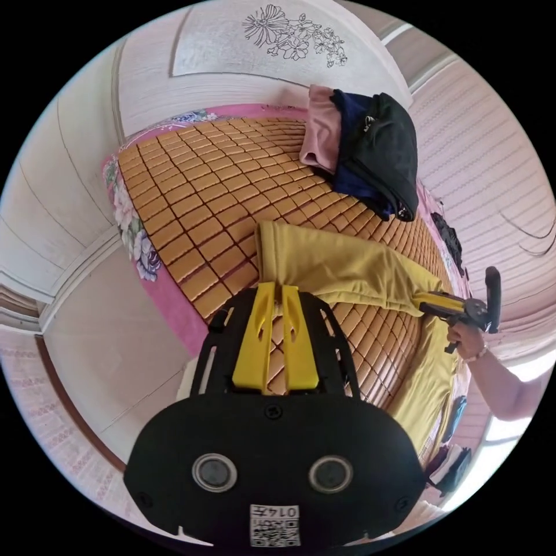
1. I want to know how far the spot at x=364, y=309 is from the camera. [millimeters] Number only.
290
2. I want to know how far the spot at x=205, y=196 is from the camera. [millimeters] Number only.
229
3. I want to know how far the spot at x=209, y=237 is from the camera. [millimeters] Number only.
219
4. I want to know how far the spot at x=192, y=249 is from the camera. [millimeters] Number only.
206
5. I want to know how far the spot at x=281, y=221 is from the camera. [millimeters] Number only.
275
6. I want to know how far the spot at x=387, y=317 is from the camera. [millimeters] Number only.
313
